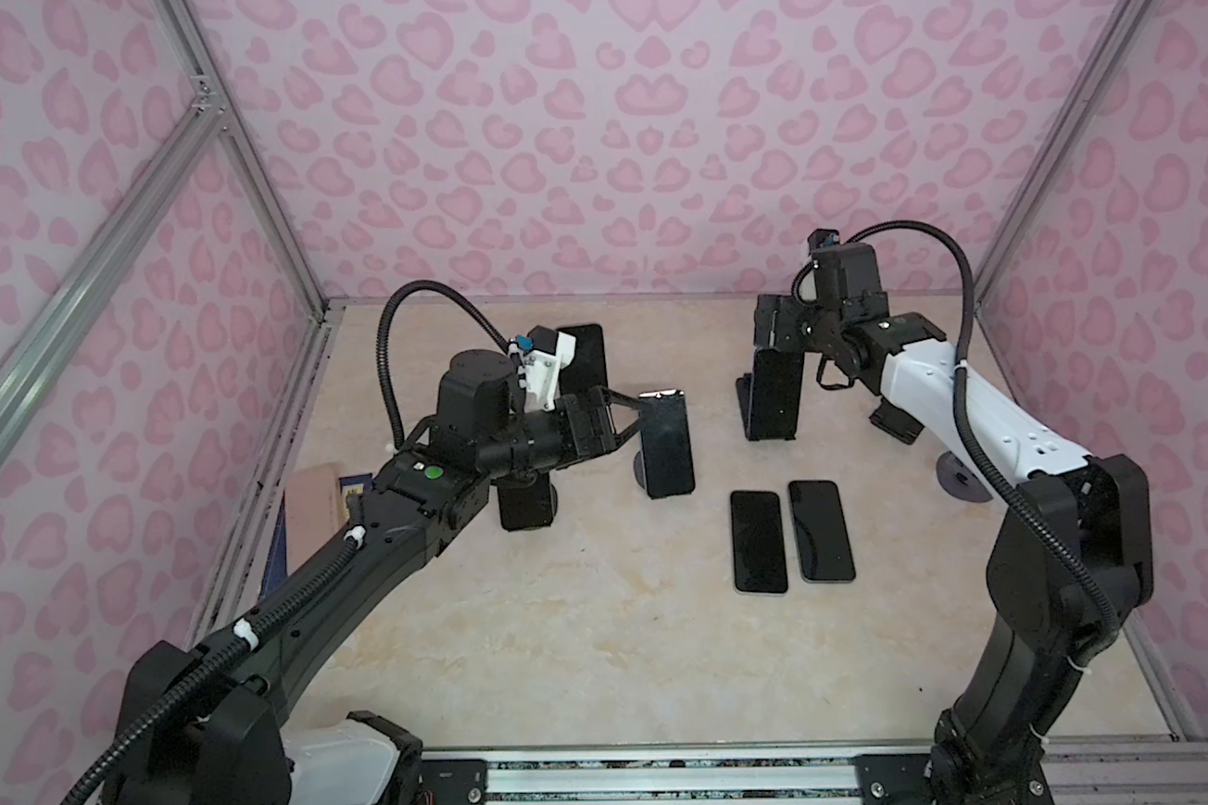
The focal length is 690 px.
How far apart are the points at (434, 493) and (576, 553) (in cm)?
40.1
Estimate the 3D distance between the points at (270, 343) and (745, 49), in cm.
85.5
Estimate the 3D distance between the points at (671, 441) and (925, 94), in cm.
60.8
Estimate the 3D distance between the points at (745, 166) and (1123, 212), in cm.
51.4
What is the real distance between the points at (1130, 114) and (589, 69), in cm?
72.1
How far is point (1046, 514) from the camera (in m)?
0.478
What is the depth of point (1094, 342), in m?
1.009
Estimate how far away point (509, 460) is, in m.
0.657
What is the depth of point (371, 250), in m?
1.175
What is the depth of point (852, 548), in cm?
92.6
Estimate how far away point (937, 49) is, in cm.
93.6
